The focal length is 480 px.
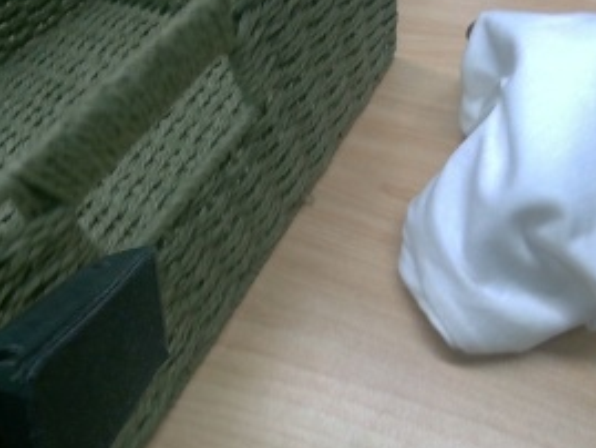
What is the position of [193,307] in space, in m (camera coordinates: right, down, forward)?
(-0.040, 0.033, 0.195)

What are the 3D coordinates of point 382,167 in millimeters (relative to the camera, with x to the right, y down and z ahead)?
(47, -31, 263)

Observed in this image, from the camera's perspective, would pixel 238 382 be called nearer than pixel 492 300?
No

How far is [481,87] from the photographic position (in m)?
0.232

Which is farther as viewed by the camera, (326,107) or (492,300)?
(326,107)

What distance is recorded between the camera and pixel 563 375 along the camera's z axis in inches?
7.25

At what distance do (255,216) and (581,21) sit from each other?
0.535 ft

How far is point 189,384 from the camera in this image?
0.678 feet

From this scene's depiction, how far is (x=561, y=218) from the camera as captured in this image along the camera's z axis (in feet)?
0.530

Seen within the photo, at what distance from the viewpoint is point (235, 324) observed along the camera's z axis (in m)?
0.220

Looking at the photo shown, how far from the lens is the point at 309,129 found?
233 mm

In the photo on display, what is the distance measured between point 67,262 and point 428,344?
0.140 m

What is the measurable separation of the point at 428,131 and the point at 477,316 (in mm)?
129

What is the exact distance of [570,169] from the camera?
0.163 m

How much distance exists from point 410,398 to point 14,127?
288mm

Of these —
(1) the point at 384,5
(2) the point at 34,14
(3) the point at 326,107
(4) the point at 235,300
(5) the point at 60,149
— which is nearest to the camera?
(5) the point at 60,149

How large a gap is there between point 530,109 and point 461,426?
0.409 ft

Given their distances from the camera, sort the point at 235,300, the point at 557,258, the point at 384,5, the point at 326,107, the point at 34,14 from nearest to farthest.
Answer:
the point at 557,258, the point at 235,300, the point at 326,107, the point at 384,5, the point at 34,14

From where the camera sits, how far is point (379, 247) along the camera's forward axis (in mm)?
232

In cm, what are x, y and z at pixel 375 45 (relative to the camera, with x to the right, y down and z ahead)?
(4.6, -10.5, 28.0)

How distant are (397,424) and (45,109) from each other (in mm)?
288

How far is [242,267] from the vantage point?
0.219m
